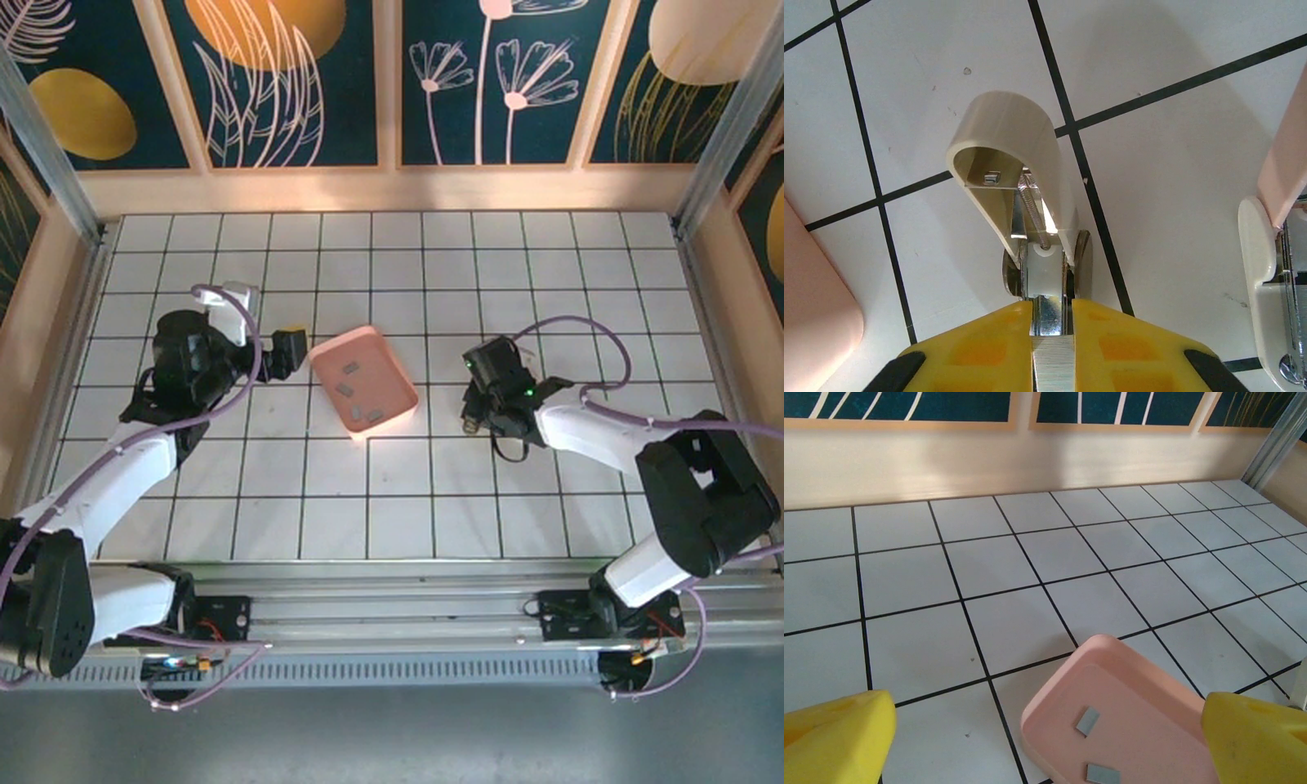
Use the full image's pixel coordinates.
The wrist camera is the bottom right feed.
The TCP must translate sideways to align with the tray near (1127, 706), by 0.078 meters right.
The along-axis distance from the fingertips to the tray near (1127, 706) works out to 0.158 meters.
